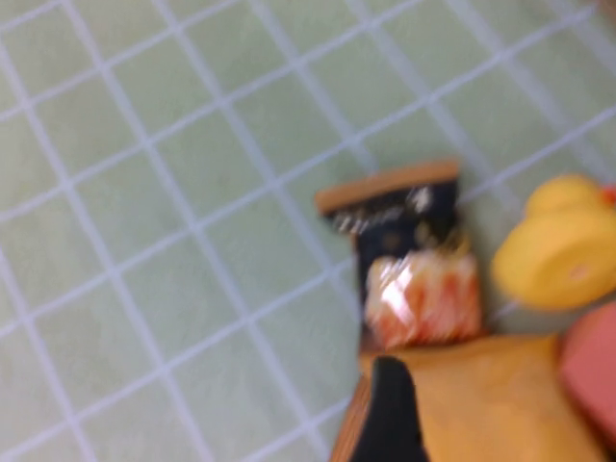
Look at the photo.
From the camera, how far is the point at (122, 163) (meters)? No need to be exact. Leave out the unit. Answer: 0.26
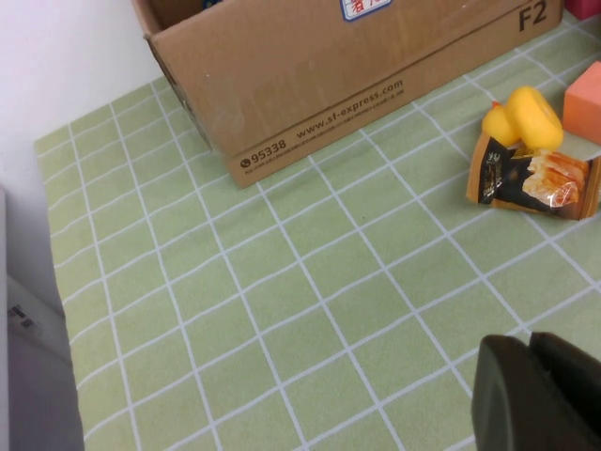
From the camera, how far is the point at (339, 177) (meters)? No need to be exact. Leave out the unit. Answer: 0.46
